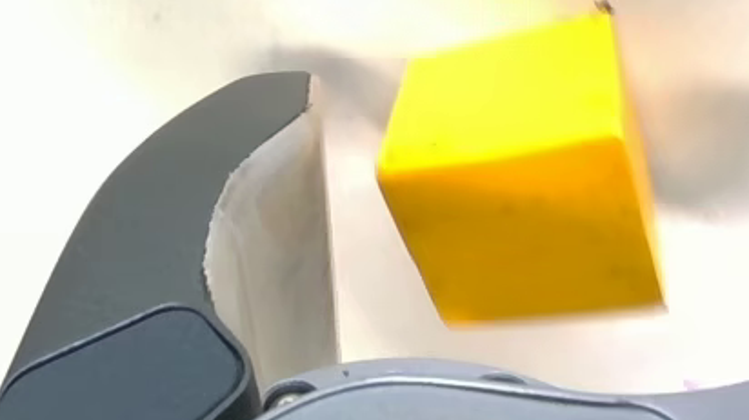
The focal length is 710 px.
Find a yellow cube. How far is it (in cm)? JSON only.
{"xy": [511, 168], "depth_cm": 11.3}
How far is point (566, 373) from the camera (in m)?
0.199
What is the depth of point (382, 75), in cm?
15.7
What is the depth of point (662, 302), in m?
0.120
